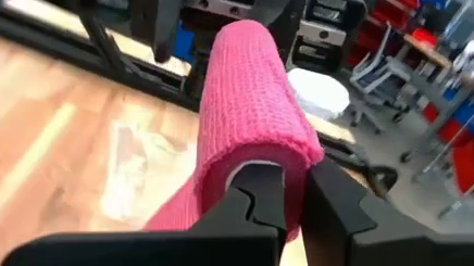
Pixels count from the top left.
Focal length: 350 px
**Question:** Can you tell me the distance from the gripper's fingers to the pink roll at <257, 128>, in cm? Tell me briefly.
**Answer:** Measured at the fingertips, my distance to the pink roll at <257, 128> is 2.5 cm.

